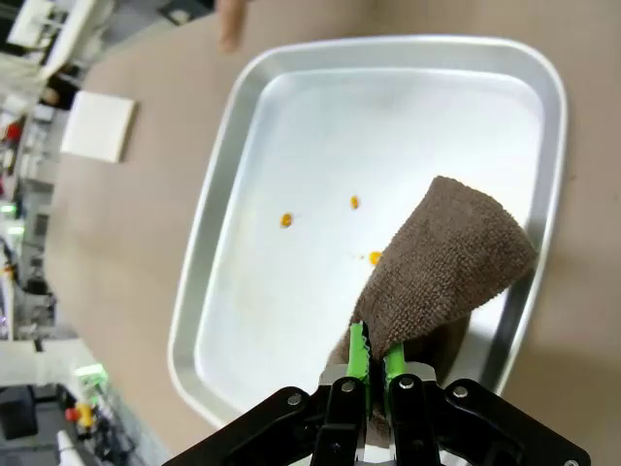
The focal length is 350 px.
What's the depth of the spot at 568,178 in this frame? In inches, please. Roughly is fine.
About 7 inches.
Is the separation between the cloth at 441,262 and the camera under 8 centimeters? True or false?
false
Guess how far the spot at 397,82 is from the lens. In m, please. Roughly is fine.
I'd say 0.25 meters.
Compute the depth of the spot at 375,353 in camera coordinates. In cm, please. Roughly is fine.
Somewhere near 12 centimeters.
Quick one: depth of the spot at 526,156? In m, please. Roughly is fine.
The camera is 0.19 meters from the spot at 526,156.
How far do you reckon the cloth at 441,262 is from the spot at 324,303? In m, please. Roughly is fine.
The distance is about 0.16 meters.
